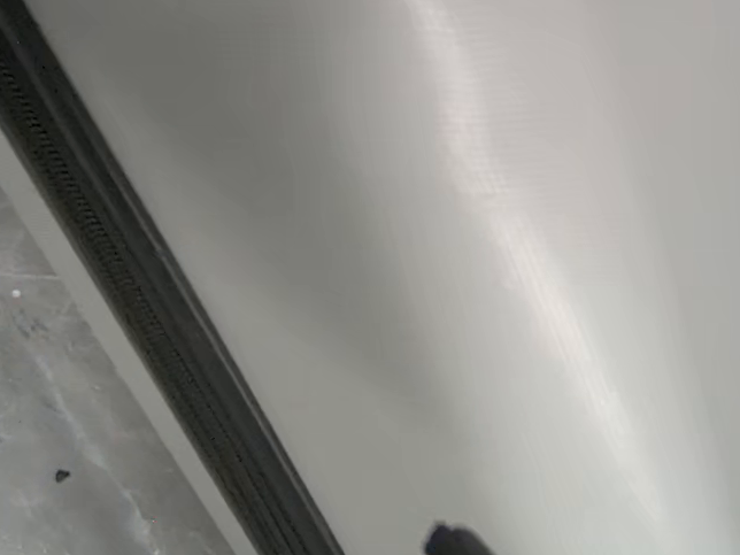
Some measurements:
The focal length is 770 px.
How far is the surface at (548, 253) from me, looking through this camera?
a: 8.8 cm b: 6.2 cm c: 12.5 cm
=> c
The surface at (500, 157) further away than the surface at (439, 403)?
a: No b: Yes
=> a
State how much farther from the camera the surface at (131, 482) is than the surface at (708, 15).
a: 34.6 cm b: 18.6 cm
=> b
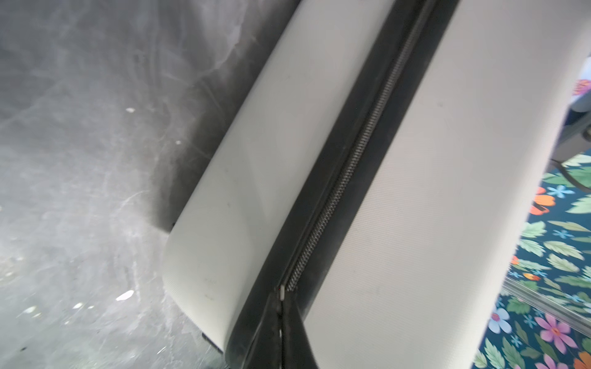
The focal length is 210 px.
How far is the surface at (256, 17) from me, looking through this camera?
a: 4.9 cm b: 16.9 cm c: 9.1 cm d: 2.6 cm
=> b
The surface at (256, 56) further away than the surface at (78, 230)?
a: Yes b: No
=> a
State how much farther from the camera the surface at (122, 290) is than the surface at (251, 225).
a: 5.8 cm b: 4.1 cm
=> a
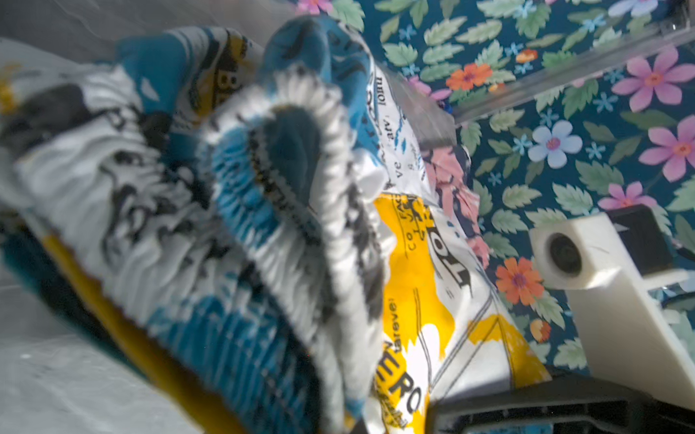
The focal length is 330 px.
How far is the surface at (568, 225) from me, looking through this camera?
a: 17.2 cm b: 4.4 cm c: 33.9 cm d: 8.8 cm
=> a
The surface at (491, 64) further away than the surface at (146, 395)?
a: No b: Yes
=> b
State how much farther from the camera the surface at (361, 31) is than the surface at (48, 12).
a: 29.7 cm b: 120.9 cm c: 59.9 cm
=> a
